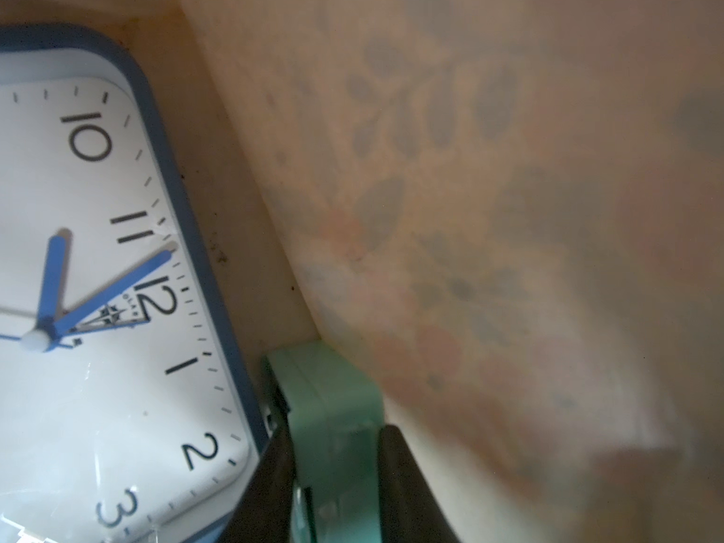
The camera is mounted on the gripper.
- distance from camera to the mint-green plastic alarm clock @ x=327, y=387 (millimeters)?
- The mint-green plastic alarm clock @ x=327, y=387 sits about 101 millimeters away.
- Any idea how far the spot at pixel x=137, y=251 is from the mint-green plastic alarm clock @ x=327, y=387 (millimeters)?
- Straight line: 72 millimeters.
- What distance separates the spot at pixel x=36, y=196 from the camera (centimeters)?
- 8.1 centimeters or so.
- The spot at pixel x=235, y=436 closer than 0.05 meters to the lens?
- no
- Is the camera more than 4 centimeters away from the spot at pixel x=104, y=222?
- yes
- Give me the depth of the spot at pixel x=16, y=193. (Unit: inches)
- 3.1 inches from the camera.
